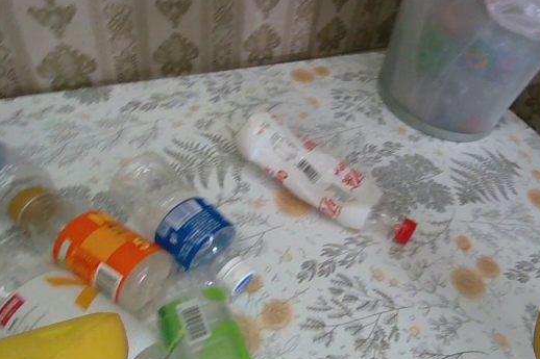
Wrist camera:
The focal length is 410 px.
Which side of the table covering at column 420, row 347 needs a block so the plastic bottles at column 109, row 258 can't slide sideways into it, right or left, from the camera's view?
left

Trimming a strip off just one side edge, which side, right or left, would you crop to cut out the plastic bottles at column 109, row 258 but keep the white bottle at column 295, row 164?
left

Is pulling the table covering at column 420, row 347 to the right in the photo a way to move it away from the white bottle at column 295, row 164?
yes

